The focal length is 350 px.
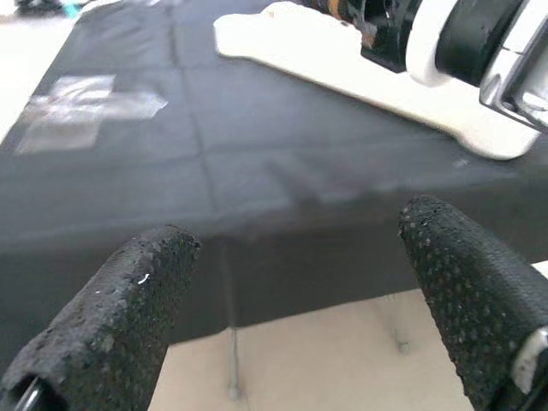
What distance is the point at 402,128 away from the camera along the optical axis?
1.082 ft

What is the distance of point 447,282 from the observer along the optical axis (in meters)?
0.075

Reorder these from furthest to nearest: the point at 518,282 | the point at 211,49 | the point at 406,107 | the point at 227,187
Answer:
the point at 211,49
the point at 406,107
the point at 227,187
the point at 518,282

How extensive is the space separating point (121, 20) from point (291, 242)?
47.8 centimetres

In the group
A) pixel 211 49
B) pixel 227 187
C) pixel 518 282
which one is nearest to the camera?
pixel 518 282

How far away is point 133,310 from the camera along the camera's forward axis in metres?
0.065

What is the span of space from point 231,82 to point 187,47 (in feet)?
0.399

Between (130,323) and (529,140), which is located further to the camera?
(529,140)

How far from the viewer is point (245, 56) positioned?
433 mm

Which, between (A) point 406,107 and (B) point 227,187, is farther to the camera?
(A) point 406,107

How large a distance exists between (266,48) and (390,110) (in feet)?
0.559

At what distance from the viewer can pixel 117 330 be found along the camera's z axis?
61 millimetres

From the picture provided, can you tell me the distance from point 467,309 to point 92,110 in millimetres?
348

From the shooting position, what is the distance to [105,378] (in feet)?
0.189

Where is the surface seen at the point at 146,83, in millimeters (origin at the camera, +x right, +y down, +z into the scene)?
(-139, -127, 366)

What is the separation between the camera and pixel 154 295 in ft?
0.244

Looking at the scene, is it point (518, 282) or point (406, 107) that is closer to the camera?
point (518, 282)

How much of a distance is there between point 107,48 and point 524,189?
0.482m

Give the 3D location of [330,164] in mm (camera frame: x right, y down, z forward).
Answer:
(43, -32, 285)

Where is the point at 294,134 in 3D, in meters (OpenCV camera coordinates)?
(0.014, -0.062, 0.312)

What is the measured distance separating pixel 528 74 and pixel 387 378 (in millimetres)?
839

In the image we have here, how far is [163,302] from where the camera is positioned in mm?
79

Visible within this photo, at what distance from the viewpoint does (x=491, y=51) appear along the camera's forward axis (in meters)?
0.141
